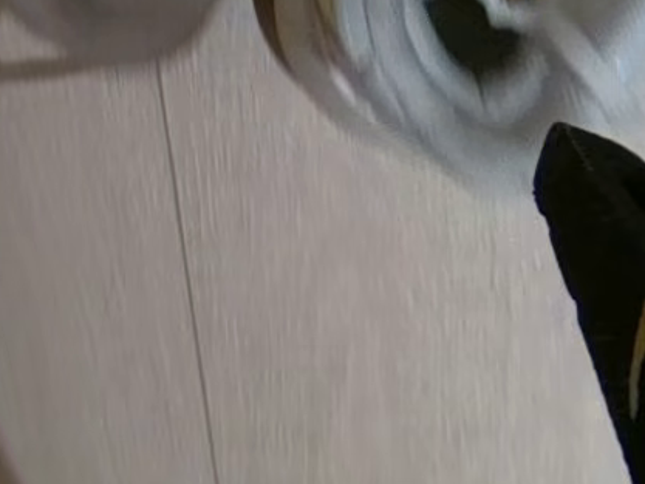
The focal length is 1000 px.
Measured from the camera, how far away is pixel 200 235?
0.37 m

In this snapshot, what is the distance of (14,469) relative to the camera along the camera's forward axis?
1.354 feet

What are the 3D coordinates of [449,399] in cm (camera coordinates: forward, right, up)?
(42.3, 4.7, -6.3)

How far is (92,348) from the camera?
0.39 meters

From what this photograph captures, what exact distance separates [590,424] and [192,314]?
0.17m

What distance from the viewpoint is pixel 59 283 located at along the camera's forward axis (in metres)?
0.38

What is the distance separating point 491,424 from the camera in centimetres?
43.0

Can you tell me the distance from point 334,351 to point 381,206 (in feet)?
0.21

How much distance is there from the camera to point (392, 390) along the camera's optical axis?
417 mm

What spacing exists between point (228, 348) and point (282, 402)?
3.4 centimetres

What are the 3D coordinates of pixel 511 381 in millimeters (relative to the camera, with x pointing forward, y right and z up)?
(422, 71, -54)

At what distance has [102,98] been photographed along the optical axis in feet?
1.13

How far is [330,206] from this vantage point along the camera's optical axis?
0.38 meters

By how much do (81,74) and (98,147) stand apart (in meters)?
0.03

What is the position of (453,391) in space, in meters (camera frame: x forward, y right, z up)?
(0.421, 0.049, -0.059)

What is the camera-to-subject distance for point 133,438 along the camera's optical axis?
1.355 ft
